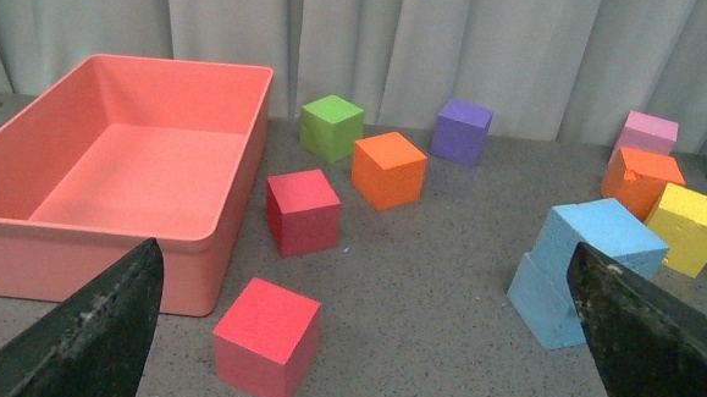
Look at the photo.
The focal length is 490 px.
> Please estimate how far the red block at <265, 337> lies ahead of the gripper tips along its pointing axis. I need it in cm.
15.6cm
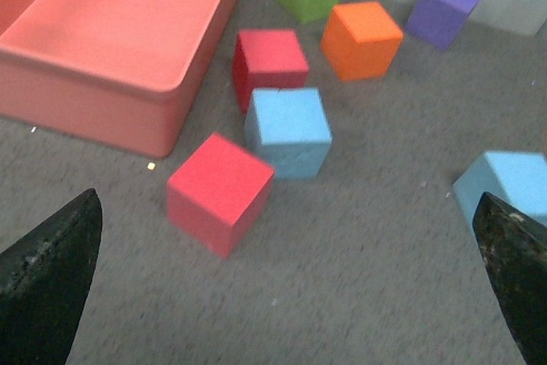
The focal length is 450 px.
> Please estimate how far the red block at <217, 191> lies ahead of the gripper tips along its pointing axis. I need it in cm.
17.3cm
